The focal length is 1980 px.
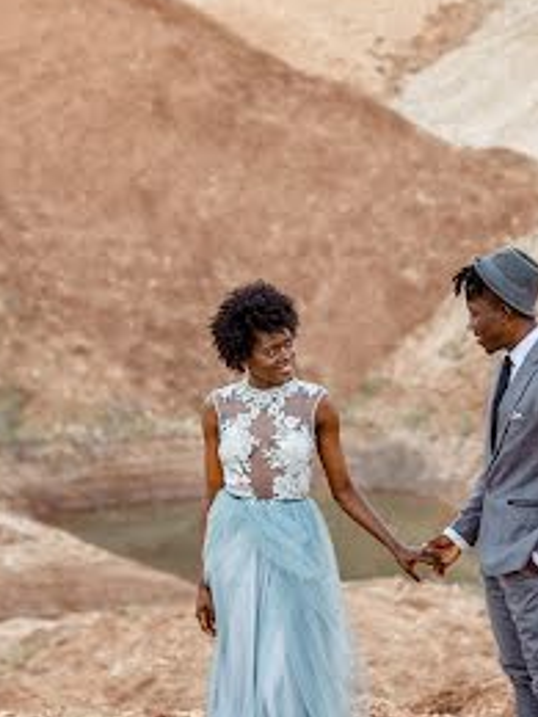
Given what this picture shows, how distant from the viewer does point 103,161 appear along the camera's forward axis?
27.0 m

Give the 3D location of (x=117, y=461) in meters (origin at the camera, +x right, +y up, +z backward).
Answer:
(-1.61, -1.10, -21.32)

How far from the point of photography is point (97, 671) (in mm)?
12175

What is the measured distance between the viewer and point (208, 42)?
1174 inches

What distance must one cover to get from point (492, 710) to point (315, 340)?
15246mm

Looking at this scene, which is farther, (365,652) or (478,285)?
(365,652)

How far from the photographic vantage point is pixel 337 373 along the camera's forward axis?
23682mm

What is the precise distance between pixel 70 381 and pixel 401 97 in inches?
558

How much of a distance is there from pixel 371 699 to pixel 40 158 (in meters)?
18.2

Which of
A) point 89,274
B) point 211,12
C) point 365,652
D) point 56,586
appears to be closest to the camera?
point 365,652

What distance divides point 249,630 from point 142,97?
22.4 meters

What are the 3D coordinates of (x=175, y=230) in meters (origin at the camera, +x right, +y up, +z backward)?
(-1.23, 1.68, -25.97)

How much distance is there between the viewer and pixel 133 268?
82.2 feet

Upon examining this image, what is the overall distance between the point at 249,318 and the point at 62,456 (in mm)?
15101

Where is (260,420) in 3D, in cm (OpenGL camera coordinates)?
(-3, -20, -630)

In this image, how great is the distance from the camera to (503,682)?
9873mm

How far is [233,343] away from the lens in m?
6.25

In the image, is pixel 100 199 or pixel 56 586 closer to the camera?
pixel 56 586

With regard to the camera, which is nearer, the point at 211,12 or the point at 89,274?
the point at 89,274

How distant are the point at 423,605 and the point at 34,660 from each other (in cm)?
264

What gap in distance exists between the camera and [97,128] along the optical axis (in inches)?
1087

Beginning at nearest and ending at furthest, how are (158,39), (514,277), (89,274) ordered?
(514,277) → (89,274) → (158,39)

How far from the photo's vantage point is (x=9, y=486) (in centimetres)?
2027
